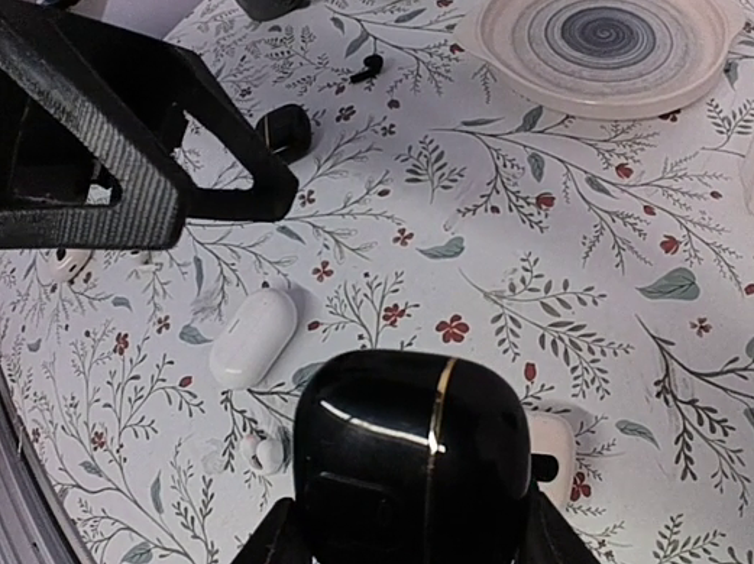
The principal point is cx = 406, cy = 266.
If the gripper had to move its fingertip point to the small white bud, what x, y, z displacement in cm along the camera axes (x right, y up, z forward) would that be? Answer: (-7.6, -4.7, 15.4)
